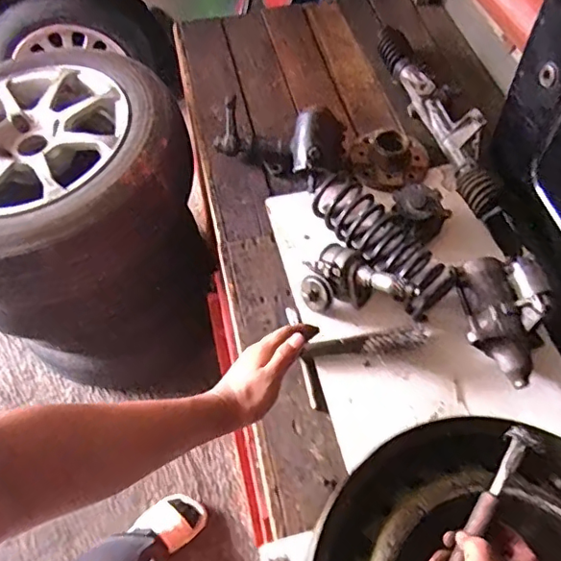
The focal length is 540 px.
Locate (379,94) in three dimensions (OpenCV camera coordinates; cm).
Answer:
(20.3, -37.9, 109.4)

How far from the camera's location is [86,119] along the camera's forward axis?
1.058 meters

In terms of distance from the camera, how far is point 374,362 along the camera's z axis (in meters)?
0.799

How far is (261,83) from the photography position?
1.129 metres

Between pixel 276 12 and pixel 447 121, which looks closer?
pixel 447 121

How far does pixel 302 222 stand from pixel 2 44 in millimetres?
1436

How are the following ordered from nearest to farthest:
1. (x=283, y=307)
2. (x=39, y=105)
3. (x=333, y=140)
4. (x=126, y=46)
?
(x=283, y=307), (x=333, y=140), (x=39, y=105), (x=126, y=46)

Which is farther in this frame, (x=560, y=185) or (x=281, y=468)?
(x=560, y=185)

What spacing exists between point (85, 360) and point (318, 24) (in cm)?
93.5

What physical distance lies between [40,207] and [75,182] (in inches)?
2.93

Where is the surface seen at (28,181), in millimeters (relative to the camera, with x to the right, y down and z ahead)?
(-462, -182, 983)

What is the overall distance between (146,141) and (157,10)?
40.90 inches

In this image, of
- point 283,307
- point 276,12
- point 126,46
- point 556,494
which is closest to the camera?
point 556,494

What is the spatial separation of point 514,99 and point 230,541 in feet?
3.657

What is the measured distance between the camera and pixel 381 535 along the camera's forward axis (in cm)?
53.9

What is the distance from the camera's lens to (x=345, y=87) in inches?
43.77

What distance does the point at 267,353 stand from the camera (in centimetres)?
55.5

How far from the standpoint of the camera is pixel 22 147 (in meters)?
1.057

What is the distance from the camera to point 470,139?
0.939 m

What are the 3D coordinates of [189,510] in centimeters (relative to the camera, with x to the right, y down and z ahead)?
(-21.7, 55.0, 128.4)

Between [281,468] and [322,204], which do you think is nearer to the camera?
[281,468]

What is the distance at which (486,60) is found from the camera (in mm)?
1076

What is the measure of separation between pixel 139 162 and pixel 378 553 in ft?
2.429
